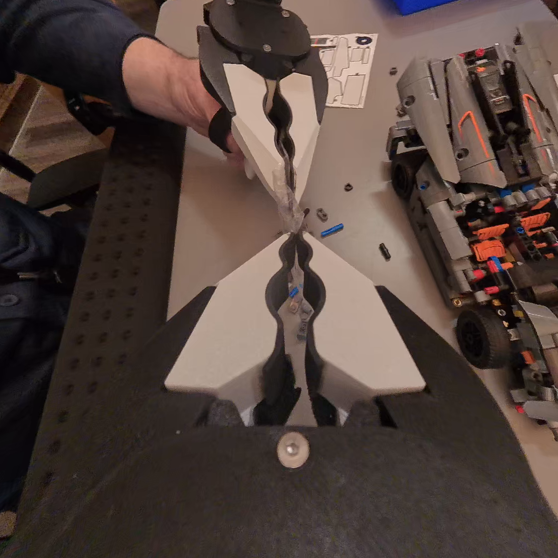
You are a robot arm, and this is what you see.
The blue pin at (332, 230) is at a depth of 27.3 centimetres.
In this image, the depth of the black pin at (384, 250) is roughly 25.3 centimetres.
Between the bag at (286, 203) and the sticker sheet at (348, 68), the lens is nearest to the bag.
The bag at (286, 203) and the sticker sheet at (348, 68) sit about 31.9 centimetres from each other.
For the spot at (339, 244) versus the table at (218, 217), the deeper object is the table at (218, 217).
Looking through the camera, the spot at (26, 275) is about 29.2 centimetres away.
